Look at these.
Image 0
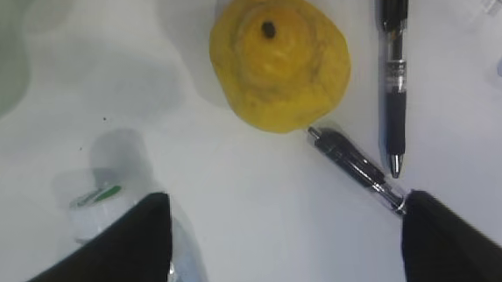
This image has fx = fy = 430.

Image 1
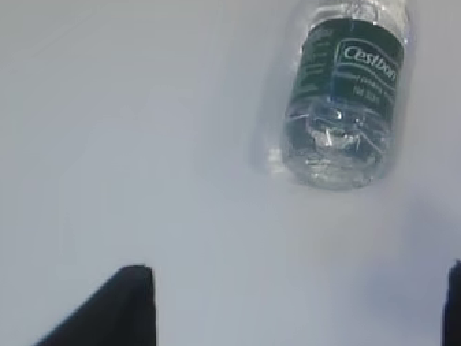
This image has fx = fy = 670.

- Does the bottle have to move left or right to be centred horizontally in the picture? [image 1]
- Left
